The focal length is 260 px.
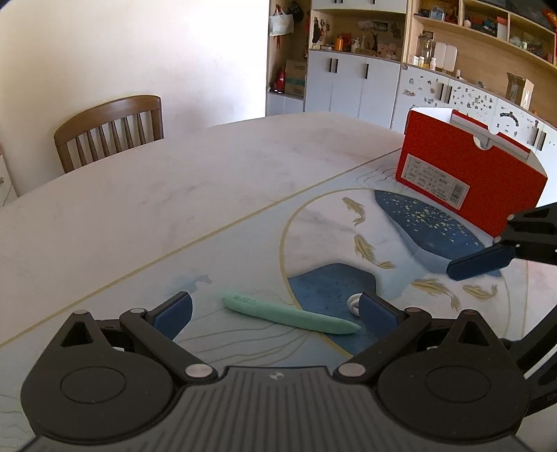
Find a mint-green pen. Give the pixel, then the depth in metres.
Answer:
[288,314], 0.168 metres

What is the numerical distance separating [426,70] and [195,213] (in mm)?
2095

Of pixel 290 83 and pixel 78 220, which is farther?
pixel 290 83

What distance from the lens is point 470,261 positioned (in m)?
0.150

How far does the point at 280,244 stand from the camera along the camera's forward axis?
0.230 meters

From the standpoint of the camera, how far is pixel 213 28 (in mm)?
851

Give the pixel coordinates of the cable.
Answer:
(354, 304)

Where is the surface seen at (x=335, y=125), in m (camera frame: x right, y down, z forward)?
(0.133, -0.246, 0.545)

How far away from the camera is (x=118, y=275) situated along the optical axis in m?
0.190

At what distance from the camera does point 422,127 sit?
28.0 centimetres

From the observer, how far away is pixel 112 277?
0.187m

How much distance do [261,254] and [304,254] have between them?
3.6cm

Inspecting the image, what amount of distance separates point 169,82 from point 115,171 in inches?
31.10

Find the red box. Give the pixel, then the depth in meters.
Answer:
(469, 173), 0.254 meters

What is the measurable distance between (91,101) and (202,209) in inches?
34.92

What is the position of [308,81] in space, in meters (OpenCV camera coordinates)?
(0.325, -1.535, 2.298)

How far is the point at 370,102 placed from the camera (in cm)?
194.8

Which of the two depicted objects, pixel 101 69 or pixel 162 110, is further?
pixel 162 110

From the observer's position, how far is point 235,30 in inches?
36.19

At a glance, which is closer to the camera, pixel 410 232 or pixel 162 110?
pixel 410 232
